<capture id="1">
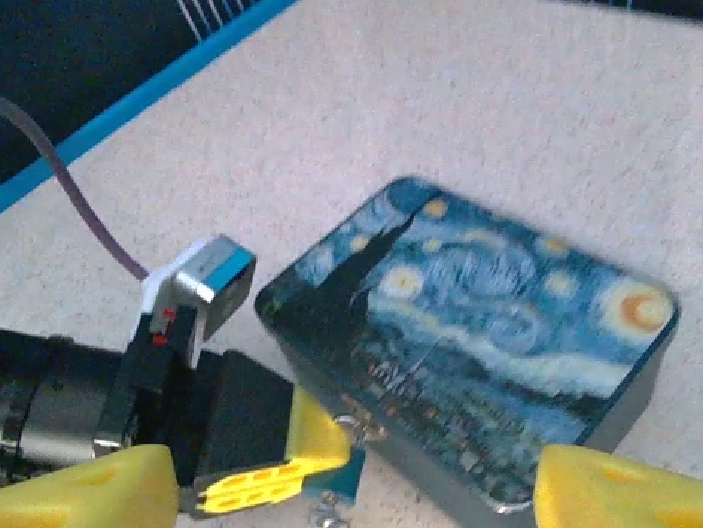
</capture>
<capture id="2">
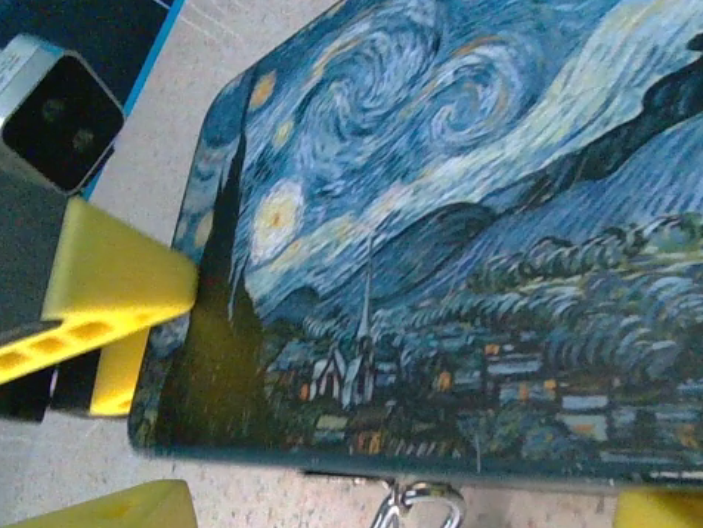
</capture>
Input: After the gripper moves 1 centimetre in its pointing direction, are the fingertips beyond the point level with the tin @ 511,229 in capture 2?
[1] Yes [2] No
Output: [2] No
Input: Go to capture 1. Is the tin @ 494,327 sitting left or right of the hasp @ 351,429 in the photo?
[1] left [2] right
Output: [2] right
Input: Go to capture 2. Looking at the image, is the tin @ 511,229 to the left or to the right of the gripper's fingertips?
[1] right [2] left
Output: [1] right
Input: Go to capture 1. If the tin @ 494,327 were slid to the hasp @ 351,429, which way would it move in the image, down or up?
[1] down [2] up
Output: [1] down
